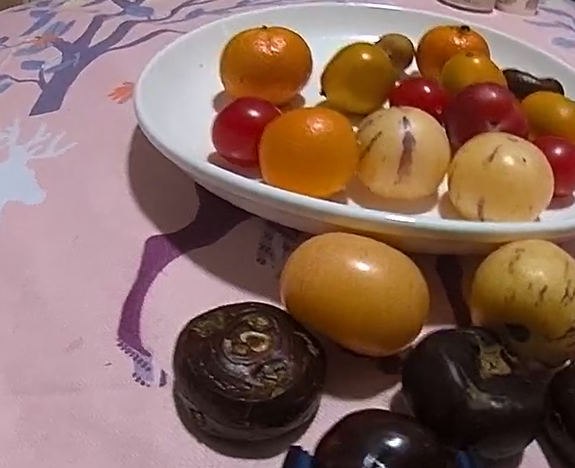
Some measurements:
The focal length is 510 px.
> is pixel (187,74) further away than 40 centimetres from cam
No.
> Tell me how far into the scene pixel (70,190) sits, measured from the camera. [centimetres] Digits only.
22.4
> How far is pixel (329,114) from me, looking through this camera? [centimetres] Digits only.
18.6
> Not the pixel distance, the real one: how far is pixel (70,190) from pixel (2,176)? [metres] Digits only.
0.052
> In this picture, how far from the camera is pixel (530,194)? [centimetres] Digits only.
17.2
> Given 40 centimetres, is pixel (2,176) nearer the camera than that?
Yes.
